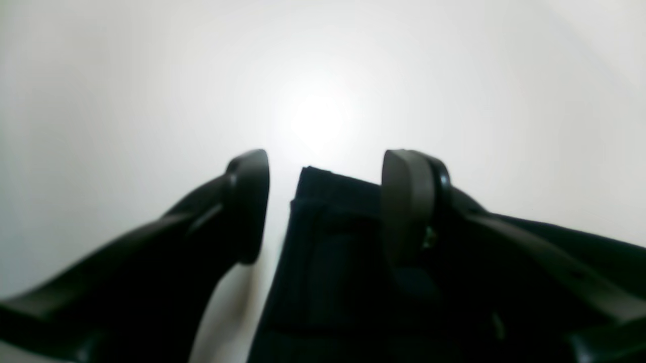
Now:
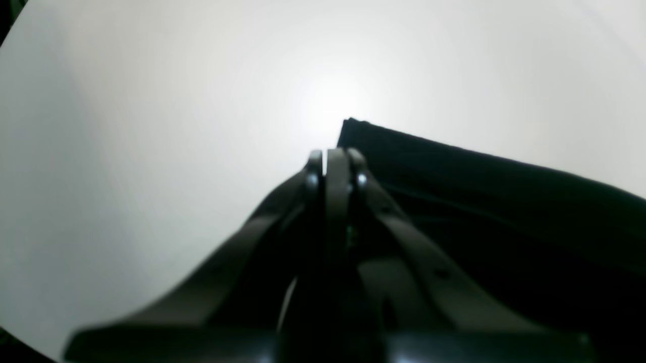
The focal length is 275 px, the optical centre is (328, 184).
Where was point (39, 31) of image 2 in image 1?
out of view
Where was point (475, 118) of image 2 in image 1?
[452, 150]
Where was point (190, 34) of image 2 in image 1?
[134, 52]
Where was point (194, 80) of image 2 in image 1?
[138, 106]
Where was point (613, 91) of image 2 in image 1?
[593, 119]
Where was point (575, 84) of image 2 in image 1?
[555, 113]
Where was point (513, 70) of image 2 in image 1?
[492, 97]
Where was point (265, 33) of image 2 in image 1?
[222, 53]
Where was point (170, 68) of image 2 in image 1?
[109, 91]
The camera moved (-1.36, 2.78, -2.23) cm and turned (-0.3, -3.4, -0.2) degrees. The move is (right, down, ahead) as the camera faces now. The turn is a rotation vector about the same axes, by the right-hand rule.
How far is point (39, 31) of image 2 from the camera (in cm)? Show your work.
In image 1: out of view, so can't triangulate
Depth by eye: about 22.7 cm
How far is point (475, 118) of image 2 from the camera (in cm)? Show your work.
In image 1: (452, 150)
Lens distortion: small
With the camera's turn undone = (452, 150) rotated by (0.3, 3.4, 0.2) degrees = (472, 148)
Shift in y = 148 - 118 = 30 px
Pixels from centre = 148 - 184 = -36 px
Depth = (focal length * move down - pixels from centre * move ahead) / shift = (275 * 2.78 - (-36) * (-2.23)) / 30 = (764.5 - 80.28) / 30 = 684.22 / 30 = 22.8 cm
